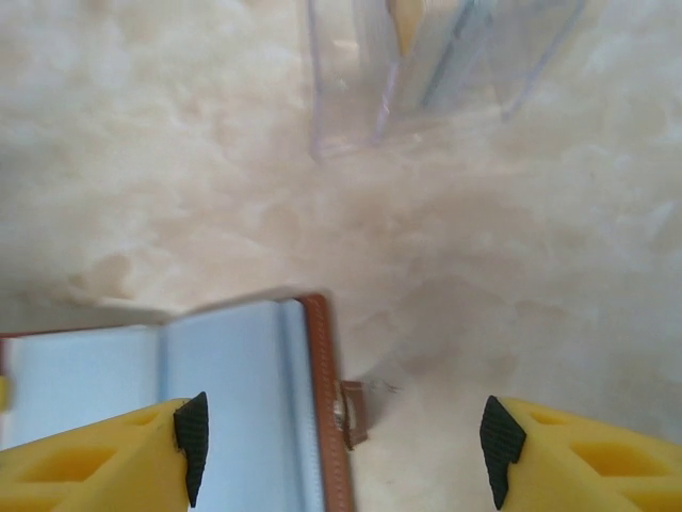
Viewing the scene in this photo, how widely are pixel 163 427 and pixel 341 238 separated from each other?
13.1 centimetres

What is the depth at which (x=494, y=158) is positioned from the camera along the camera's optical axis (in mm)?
188

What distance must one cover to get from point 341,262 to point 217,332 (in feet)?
0.21

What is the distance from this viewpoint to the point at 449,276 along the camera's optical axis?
0.589 feet

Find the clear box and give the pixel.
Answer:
[426,75]

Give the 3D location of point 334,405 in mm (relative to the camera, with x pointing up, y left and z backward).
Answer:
(-60, 3, -174)

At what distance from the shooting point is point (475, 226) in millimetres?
182

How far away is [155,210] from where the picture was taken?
0.23m

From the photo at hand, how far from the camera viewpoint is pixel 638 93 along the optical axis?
0.588 feet

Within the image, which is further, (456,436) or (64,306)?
(64,306)

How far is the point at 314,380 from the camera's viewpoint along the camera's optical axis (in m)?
0.18

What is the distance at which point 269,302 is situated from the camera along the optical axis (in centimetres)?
19.2

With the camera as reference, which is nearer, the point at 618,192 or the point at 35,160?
the point at 618,192

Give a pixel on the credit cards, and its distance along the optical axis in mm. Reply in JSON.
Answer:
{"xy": [409, 19], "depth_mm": 146}

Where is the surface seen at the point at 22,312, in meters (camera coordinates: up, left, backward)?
(-0.029, 0.181, -0.235)

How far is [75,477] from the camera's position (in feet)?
0.24

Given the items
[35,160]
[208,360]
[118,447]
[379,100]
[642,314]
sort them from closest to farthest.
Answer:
[118,447] < [642,314] < [208,360] < [379,100] < [35,160]

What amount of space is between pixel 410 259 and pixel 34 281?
215mm

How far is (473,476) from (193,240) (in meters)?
0.17
